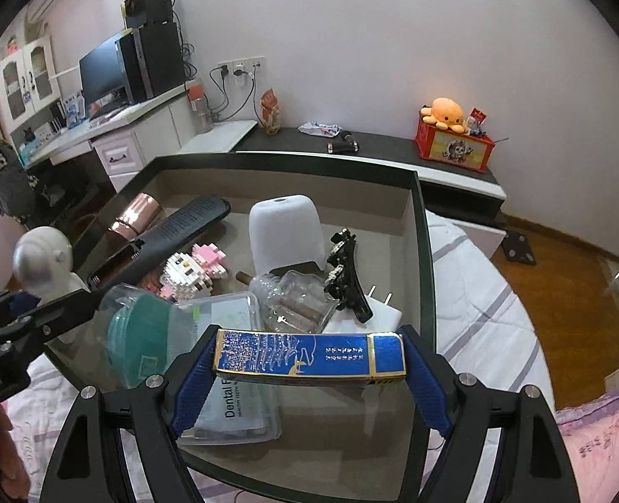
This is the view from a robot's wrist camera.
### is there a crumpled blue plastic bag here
no

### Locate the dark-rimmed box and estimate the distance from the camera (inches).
(x=417, y=211), 7 in

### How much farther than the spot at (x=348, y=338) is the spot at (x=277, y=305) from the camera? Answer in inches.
Looks like 2 in.

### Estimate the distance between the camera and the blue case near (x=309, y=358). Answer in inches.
I'd estimate 4 in.

